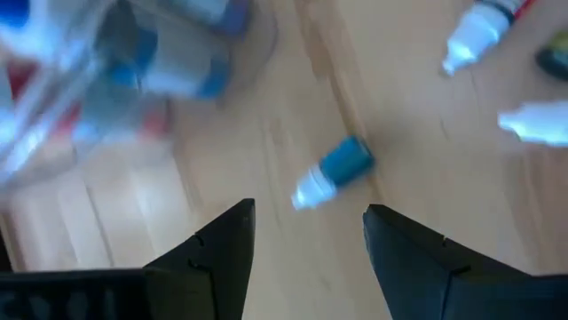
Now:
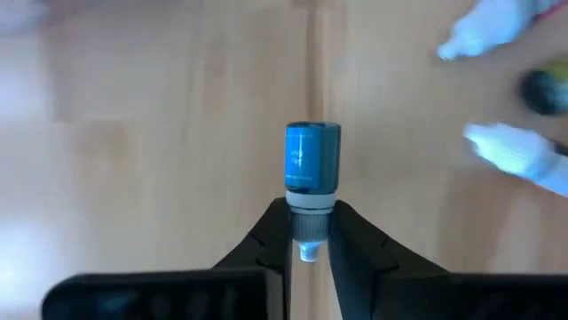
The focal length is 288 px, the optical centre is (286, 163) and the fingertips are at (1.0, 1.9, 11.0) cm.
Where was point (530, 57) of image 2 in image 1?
[537, 38]
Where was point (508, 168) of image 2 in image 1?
[554, 141]
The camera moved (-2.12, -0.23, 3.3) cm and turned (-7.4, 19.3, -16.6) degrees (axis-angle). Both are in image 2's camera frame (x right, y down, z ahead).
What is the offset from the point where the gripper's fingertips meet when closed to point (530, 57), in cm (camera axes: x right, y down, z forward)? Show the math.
In image 1: (537, 38)
Lens distortion: small
Without the rotation = (537, 38) rotated by (7.4, -19.3, 16.6) degrees = (432, 77)
Shift in x = 432 − 530 = -98 px
Pixels from centre = 432 − 286 = 146 px
Depth = (focal length × move right − pixels from centre × move ahead) ÷ shift = (288 × (-2.12) − 146 × 3.3) ÷ (-98) = (-610.56 − 481.8) ÷ (-98) = -1092.36 ÷ (-98) = 11.1 cm
Right of the camera = (x − centre x) × depth ÷ focal length = (530 − 286) × 11.1 ÷ 288 = 9.4 cm
Down from the camera = (y − centre y) × depth ÷ focal length = (57 − 163) × 11.1 ÷ 288 = -4.1 cm
Offset = (right, down, depth) − fingertips = (9.4, -4.1, 11.1) − (1.0, 1.9, 11.0) = (8.4, -6.0, 0.1) cm
Would the fingertips close on that exact spot? no
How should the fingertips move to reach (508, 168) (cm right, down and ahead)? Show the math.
In image 1: (554, 141)
Lens distortion: small
Without the rotation = (554, 141) rotated by (7.4, -19.3, 16.6) degrees = (414, 162)
Shift in x = 414 − 508 = -94 px
Pixels from centre = 414 − 286 = 128 px
Depth = (focal length × move right − pixels from centre × move ahead) ÷ shift = (288 × (-2.12) − 128 × 3.3) ÷ (-94) = (-610.56 − 422.4) ÷ (-94) = -1032.96 ÷ (-94) = 11.0 cm
Right of the camera = (x − centre x) × depth ÷ focal length = (508 − 286) × 11.0 ÷ 288 = 8.5 cm
Down from the camera = (y − centre y) × depth ÷ focal length = (168 − 163) × 11.0 ÷ 288 = 0.2 cm
Offset = (right, down, depth) − fingertips = (8.5, 0.2, 11.0) − (1.0, 1.9, 11.0) = (7.5, -1.7, 0.0) cm
Would the fingertips close on that exact spot? no
